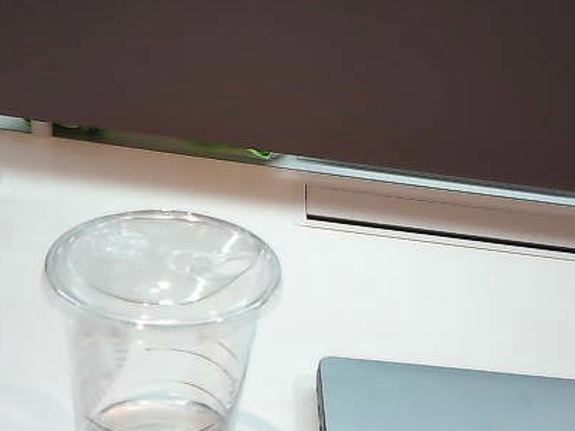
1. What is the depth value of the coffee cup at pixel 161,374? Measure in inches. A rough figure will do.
around 10 in
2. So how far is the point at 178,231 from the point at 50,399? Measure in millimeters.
around 175 mm
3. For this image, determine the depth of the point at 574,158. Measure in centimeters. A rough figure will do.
around 75 cm
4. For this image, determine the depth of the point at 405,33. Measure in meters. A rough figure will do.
around 0.69 m
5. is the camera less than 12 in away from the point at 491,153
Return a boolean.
false
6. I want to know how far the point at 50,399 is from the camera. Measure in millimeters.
around 384 mm
